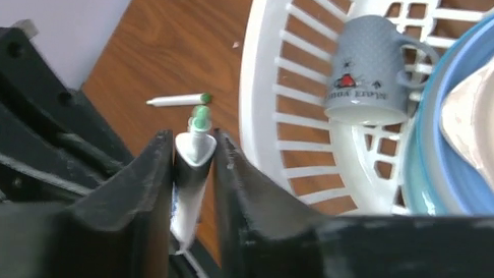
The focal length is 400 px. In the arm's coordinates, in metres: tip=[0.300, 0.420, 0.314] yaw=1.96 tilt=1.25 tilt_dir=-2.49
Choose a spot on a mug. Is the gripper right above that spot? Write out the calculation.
Mug: pixel (368, 85)
Going straight down, the gripper lands at: (385, 181)
Gap right in the picture ≈ 0.013 m (measured in the arm's xy plane; from this camera angle, the point appears left of the landing spot)
Gap up in the picture ≈ 0.073 m
Picture right, in the arm's axes = (cos(yaw), sin(yaw)) = (cos(1.96), sin(1.96)) = (-0.379, 0.925)
Picture up, in the arm's axes = (-sin(yaw), cos(yaw)) = (-0.925, -0.379)
Move = gap right × picture right + gap up × picture up = 0.013 × (-0.379, 0.925) + 0.073 × (-0.925, -0.379) = (-0.072, -0.016) m
New position = tip + move = (0.300, 0.420) + (-0.072, -0.016) = (0.228, 0.404) m
Length of the move = √((-0.072)² + (-0.016)²) = 0.074 m
Lined up (within 0.02 m)? 0.074 ≥ 0.02, so no
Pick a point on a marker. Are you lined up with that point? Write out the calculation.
Marker: pixel (179, 100)
Going straight down, the gripper lands at: (385, 181)
Gap right in the picture ≈ -0.243 m
Gap up in the picture ≈ 0.115 m
Picture right, in the arm's axes = (cos(yaw), sin(yaw)) = (cos(1.96), sin(1.96)) = (-0.379, 0.925)
Picture up, in the arm's axes = (-sin(yaw), cos(yaw)) = (-0.925, -0.379)
Move = gap right × picture right + gap up × picture up = -0.243 × (-0.379, 0.925) + 0.115 × (-0.925, -0.379) = (-0.014, -0.268) m
New position = tip + move = (0.300, 0.420) + (-0.014, -0.268) = (0.286, 0.152) m
Length of the move = √((-0.014)² + (-0.268)²) = 0.268 m
Lined up (within 0.02 m)? 0.268 ≥ 0.02, so no
